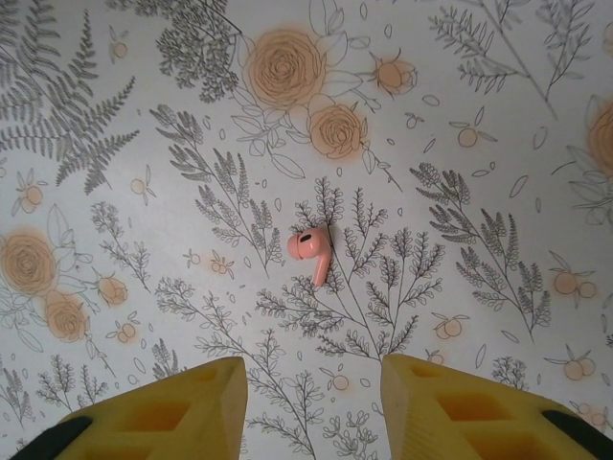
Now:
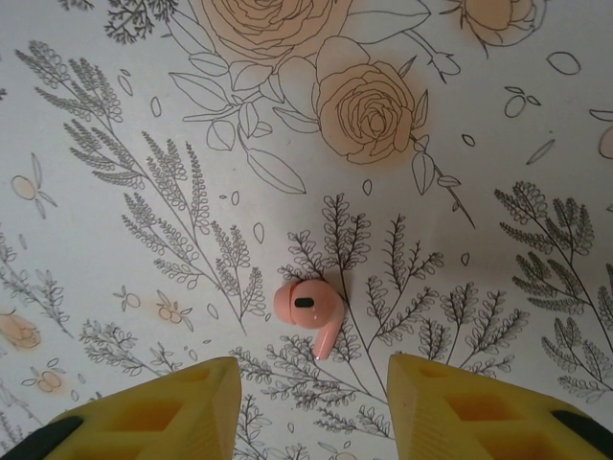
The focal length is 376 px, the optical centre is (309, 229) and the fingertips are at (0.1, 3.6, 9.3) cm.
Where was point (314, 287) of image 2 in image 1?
[311, 231]
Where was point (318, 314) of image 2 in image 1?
[313, 244]
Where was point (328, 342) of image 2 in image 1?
[321, 272]
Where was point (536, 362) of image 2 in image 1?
[456, 282]
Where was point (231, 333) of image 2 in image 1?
[258, 277]
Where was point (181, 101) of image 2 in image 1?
[236, 130]
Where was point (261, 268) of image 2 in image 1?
[279, 228]
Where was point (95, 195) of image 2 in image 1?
[180, 188]
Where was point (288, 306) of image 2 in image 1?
[296, 245]
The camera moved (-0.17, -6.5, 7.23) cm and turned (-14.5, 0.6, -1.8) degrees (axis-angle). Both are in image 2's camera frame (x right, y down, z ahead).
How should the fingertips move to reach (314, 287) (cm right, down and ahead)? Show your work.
Same point in image 1: (311, 231)
Lens distortion: small
Without the rotation = (311, 231) rotated by (14.5, -0.6, 1.8) degrees = (309, 134)
Disparity in y = 134 - 287 = -153 px
Pixels from centre = 134 - 229 = -95 px
Depth = (focal length · move down - pixels from centre · move ahead) / disparity = (376 · (-6.5) - (-95) · 7.23) / (-153) = (-2444 - (-686.85)) / (-153) = -1757.15 / (-153) = 11.5 cm
Right of the camera = (x - centre x) · depth / focal length = (314 - 309) · 11.5 / 376 = 0.2 cm
Down from the camera = (y - centre y) · depth / focal length = (287 - 229) · 11.5 / 376 = 1.8 cm
Offset = (right, down, depth) - fingertips = (0.2, 1.8, 11.5) - (0.1, 3.6, 9.3) = (0.1, -1.8, 2.2) cm
Between the fingers? no
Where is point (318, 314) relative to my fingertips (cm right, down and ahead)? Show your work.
Same point in image 1: (313, 244)
Lens distortion: small
Without the rotation = (313, 244) rotated by (14.5, -0.6, 1.8) degrees = (310, 148)
Disparity in y = 148 - 314 = -166 px
Pixels from centre = 148 - 229 = -81 px
Depth = (focal length · move down - pixels from centre · move ahead) / disparity = (376 · (-6.5) - (-81) · 7.23) / (-166) = (-2444 - (-585.63)) / (-166) = -1858.37 / (-166) = 11.2 cm
Right of the camera = (x - centre x) · depth / focal length = (318 - 309) · 11.2 / 376 = 0.3 cm
Down from the camera = (y - centre y) · depth / focal length = (314 - 229) · 11.2 / 376 = 2.5 cm
Offset = (right, down, depth) - fingertips = (0.3, 2.5, 11.2) - (0.1, 3.6, 9.3) = (0.2, -1.1, 1.9) cm
Between the fingers? no
